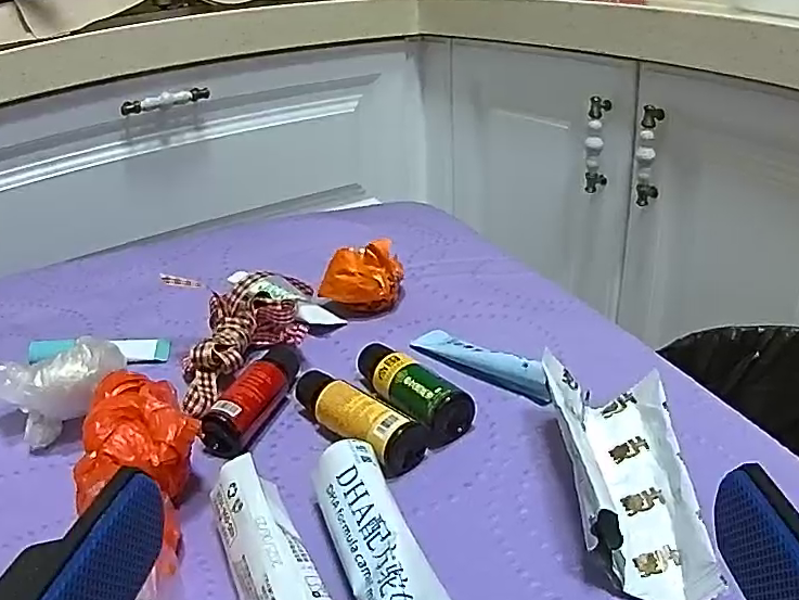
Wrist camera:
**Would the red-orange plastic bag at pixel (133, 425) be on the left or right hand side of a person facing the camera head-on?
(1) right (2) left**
1

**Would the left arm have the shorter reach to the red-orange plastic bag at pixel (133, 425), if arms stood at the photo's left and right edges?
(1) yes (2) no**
1

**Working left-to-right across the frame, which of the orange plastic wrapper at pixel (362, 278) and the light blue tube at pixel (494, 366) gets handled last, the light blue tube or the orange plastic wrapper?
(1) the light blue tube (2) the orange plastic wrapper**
1

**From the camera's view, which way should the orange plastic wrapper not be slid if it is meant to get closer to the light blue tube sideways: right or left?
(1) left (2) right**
1

